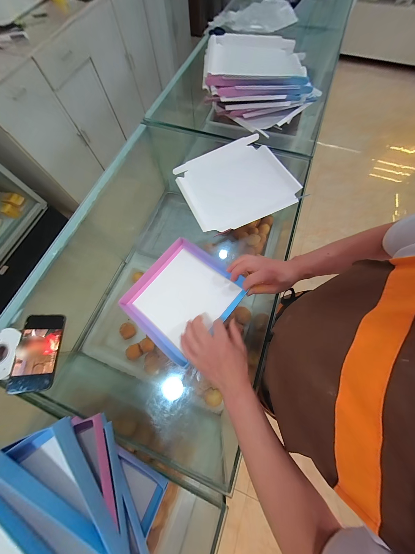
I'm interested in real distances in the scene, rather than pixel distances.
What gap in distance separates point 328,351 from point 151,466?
399 millimetres

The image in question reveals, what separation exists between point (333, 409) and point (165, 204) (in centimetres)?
98.7

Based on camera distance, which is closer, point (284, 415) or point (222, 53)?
point (284, 415)

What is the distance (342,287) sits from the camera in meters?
0.265

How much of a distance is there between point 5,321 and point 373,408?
0.692 m

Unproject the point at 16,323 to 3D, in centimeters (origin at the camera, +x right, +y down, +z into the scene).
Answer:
(-128.1, 31.2, 121.7)

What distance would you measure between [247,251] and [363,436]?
0.663 meters

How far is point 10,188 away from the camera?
4.092 ft

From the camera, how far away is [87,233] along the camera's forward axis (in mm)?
1474

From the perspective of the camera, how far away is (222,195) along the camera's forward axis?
22.01 inches

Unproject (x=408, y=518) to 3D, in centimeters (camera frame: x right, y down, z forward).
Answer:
(14.3, 17.1, 12.9)

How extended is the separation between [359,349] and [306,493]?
22.2 cm

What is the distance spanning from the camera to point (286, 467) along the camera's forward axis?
256mm

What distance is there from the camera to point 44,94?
1165 millimetres

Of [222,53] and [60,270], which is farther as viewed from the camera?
[60,270]

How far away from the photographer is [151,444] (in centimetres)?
56.1

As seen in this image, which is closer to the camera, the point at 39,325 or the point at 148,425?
the point at 39,325

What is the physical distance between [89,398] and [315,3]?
240.7 cm

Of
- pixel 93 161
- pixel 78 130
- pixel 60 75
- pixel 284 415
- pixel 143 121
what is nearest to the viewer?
pixel 284 415

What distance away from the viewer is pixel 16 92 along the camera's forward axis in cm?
103.5

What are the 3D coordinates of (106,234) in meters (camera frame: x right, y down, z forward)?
(-0.836, -0.354, 1.497)

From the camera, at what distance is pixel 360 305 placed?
8.57 inches

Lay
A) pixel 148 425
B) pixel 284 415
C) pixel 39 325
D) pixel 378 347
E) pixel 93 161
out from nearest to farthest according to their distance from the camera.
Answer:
pixel 378 347
pixel 284 415
pixel 39 325
pixel 148 425
pixel 93 161
